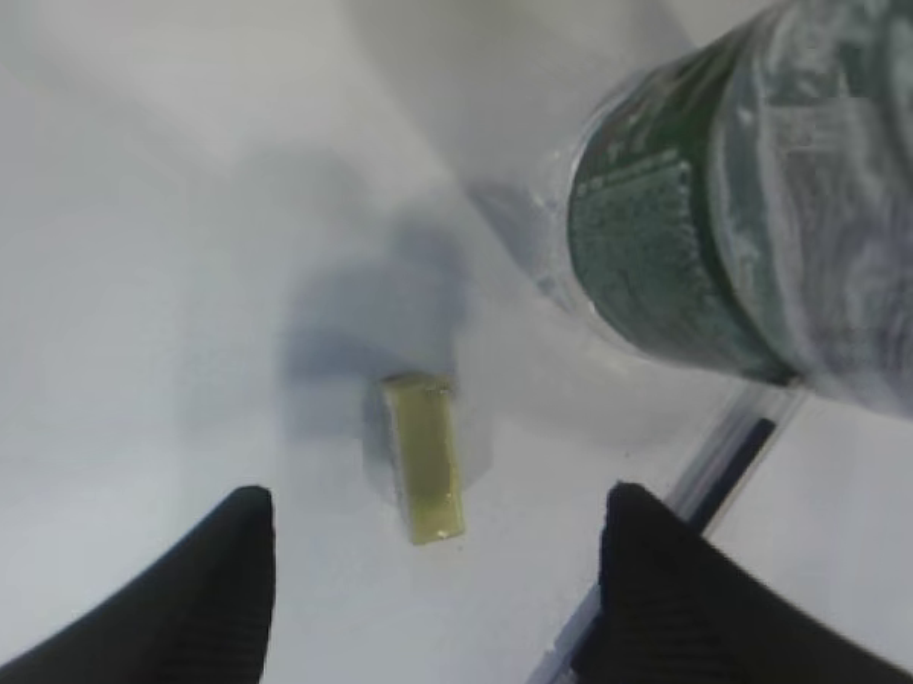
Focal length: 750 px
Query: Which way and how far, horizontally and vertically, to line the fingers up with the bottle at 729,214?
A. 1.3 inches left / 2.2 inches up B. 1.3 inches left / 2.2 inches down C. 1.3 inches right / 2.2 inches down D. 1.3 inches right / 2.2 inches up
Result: D
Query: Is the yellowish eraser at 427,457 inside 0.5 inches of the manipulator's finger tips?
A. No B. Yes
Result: A
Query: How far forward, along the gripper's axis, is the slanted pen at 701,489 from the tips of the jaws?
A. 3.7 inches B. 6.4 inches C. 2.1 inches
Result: C
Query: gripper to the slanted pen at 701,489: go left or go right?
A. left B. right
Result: B
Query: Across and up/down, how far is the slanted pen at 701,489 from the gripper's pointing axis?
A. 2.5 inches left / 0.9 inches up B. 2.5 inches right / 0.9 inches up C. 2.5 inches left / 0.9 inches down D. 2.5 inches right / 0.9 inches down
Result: D
